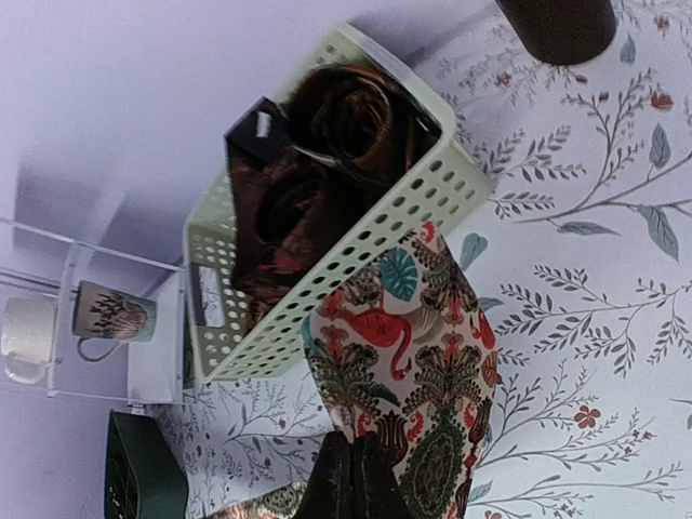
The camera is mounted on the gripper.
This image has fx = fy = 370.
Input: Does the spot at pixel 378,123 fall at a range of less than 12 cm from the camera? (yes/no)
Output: no
